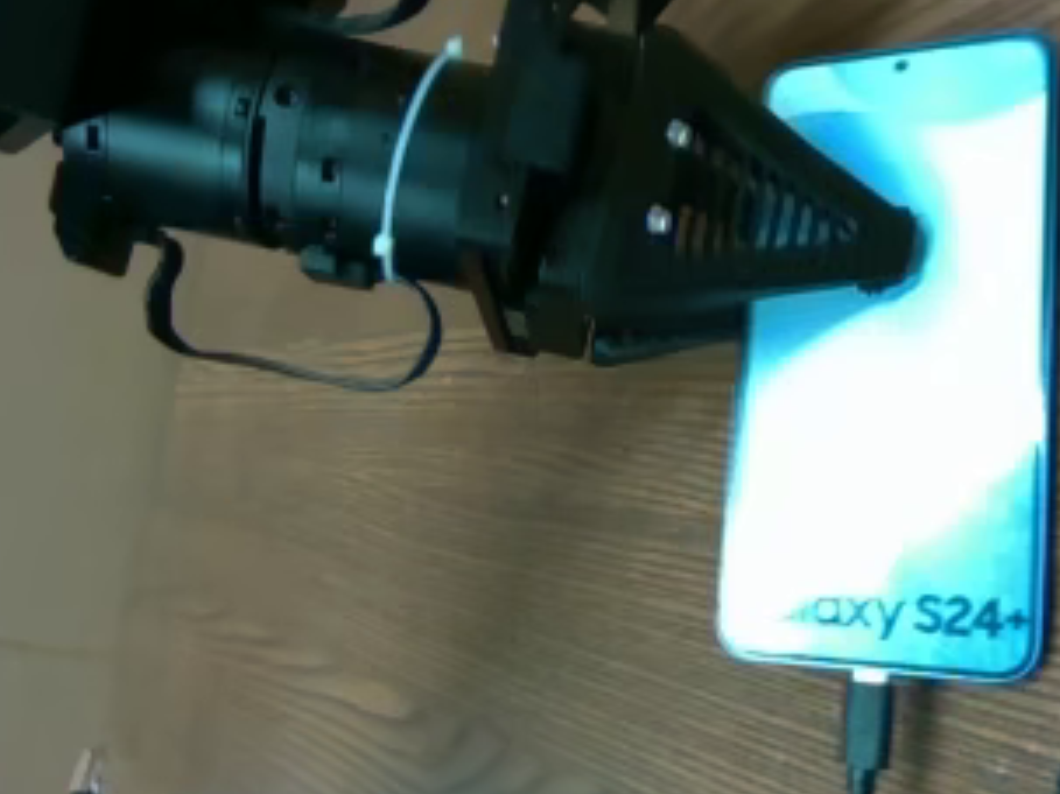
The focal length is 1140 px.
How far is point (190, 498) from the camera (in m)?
0.79
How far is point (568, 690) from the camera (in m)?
0.40
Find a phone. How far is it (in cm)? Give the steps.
Pixel: (897, 383)
Endpoints: (881, 666), (902, 51)
Apparent size = √((902 − 881)² + (666 − 51)²) = 615 px
True size ≈ 16.3 cm
Depth = focal length × true size ÷ apparent size = 1140 × 16.3 ÷ 615 = 30.2 cm
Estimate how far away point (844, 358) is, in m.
0.30
